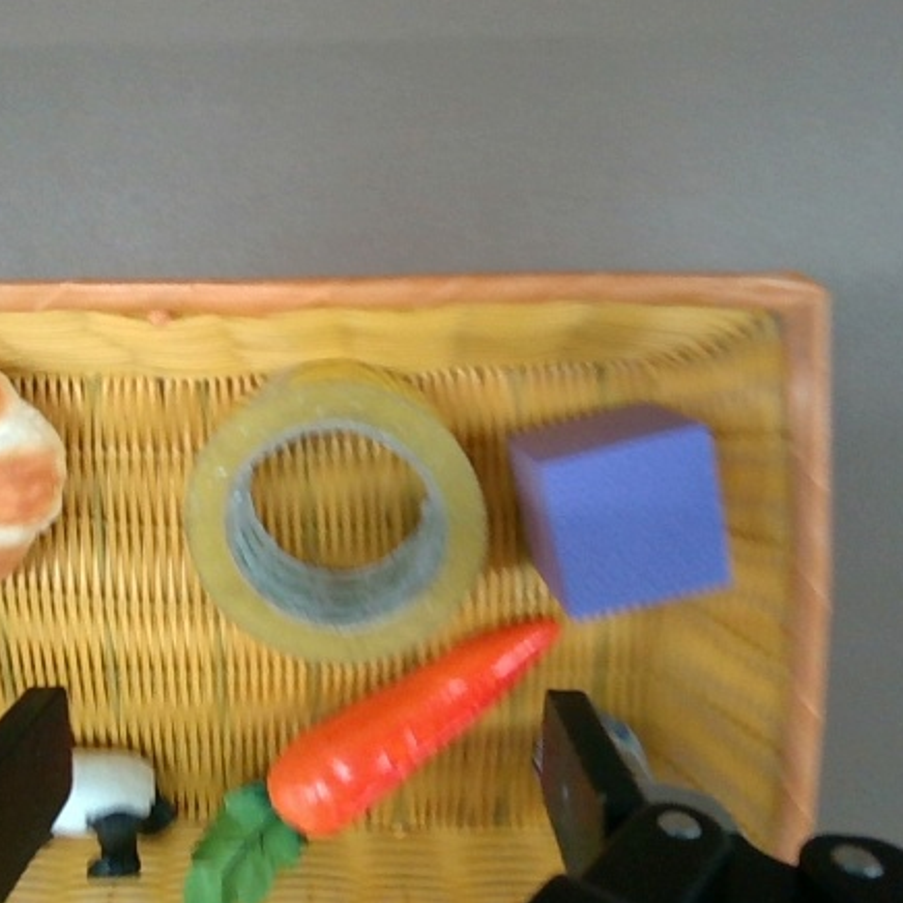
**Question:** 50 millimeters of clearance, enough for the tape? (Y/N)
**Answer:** N

